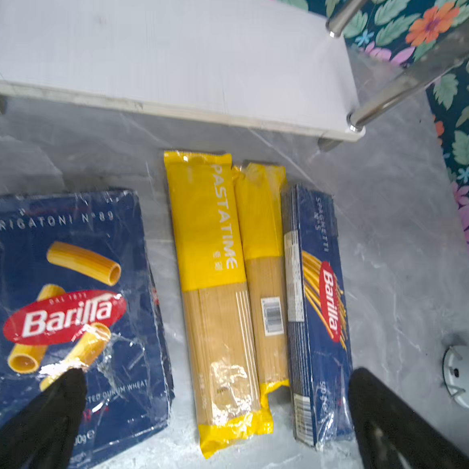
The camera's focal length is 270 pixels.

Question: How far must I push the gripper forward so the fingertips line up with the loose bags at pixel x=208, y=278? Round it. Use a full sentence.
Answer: Along the gripper's pointing direction, the loose bags at pixel x=208, y=278 lies ahead of the fingertips by 19 cm.

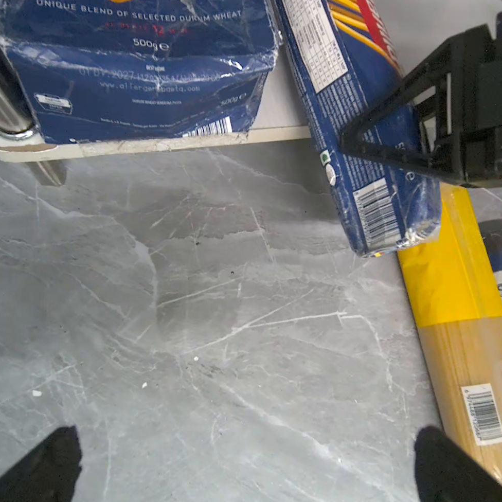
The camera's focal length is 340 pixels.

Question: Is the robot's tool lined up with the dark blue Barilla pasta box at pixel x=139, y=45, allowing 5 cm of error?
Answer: no

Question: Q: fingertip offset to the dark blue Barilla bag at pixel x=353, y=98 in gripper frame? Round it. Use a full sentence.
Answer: In gripper coordinates, the offset from the fingertips to the dark blue Barilla bag at pixel x=353, y=98 is 7 cm right, 7 cm up and 17 cm forward.

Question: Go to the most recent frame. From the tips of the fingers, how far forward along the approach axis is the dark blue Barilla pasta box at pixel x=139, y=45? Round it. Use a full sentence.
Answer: Looking down the gripper's axis, the fingertips are behind the dark blue Barilla pasta box at pixel x=139, y=45 by 14 cm.

